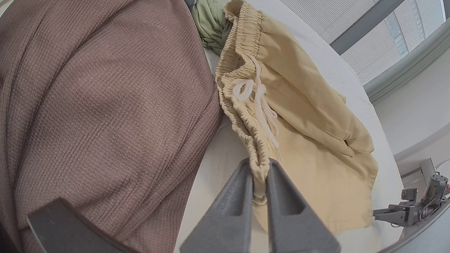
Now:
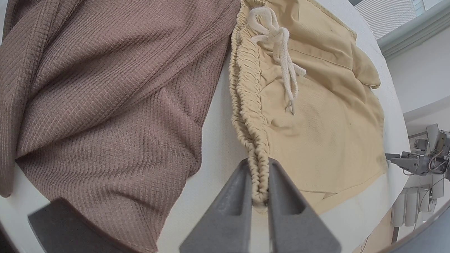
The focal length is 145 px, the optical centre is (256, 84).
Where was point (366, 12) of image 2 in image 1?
[353, 59]
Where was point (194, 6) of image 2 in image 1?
[146, 148]
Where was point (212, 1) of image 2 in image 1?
[169, 132]
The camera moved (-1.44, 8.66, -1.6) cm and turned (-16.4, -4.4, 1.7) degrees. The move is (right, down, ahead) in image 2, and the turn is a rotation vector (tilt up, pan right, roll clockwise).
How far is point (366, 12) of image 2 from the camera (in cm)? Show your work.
Same point in image 1: (353, 59)
Lens distortion: too large to triangulate
Estimated depth ≈ 119.5 cm
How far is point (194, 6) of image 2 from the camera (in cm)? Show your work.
Same point in image 1: (146, 148)
Lens distortion: too large to triangulate
Estimated depth ≈ 10.9 cm
